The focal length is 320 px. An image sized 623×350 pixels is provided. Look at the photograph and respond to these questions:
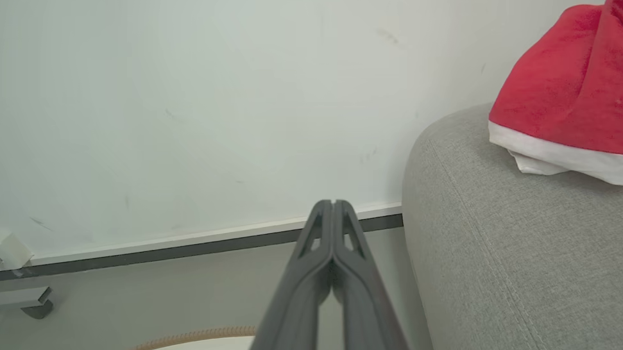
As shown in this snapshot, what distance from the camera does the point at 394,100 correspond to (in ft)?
1.923

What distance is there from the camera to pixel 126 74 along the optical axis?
594mm

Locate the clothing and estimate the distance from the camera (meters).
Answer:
(607,75), 0.209 meters

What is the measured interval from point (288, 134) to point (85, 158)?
44.6 centimetres

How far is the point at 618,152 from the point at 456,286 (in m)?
0.168

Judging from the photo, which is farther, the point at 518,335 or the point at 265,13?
the point at 265,13

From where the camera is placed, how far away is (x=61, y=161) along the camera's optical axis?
2.318 ft

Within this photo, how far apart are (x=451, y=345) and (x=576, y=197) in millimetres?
174

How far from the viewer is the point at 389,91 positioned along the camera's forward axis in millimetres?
578

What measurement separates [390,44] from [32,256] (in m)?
1.061

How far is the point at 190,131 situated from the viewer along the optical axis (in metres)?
0.649

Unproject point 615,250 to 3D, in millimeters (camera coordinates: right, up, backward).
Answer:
(211, -52, -192)

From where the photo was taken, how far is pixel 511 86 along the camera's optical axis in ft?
0.918

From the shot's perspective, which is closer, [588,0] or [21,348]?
[588,0]

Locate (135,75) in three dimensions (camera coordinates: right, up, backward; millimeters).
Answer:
(-321, 180, -595)

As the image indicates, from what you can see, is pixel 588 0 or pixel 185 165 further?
pixel 185 165

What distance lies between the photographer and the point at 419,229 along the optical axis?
1.266 feet

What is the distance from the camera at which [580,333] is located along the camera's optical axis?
17.2cm
